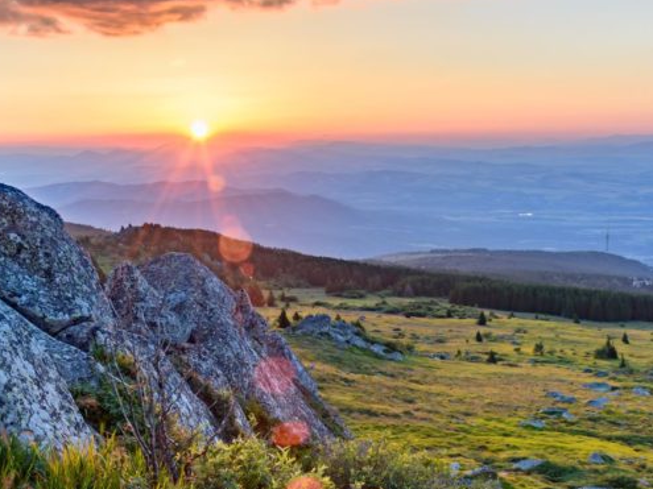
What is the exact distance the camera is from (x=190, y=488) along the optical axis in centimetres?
696

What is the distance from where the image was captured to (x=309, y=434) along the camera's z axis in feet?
65.6

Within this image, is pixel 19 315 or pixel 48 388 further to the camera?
pixel 19 315

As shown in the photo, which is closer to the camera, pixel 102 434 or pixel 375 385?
pixel 102 434

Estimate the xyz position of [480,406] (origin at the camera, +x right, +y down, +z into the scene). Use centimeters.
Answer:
(1241, 1320, 6315)

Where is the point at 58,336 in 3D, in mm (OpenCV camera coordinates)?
(-4967, 1712, 13573)

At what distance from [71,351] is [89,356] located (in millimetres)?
323

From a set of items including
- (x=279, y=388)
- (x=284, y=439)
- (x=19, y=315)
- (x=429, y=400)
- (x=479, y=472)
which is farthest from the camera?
(x=429, y=400)

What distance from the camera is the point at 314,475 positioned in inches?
348

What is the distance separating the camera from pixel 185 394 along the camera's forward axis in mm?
14054

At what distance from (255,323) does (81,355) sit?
51.9ft

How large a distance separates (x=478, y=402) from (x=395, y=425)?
16.2 metres

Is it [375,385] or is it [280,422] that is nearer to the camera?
[280,422]

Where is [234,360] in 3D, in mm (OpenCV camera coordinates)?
(-2871, 3557, 23002)

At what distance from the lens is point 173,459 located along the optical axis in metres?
7.50

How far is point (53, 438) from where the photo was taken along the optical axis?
9001mm

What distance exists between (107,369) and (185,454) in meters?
4.34

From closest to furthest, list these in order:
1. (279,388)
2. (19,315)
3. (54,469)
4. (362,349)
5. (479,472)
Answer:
(54,469) < (19,315) < (279,388) < (479,472) < (362,349)

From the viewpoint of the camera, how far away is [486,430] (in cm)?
5413

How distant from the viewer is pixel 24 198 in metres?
15.1

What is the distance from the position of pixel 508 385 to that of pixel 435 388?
9.83 m

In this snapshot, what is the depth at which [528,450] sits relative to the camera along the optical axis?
47.5 meters

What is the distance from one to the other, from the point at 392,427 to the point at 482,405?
16.2m
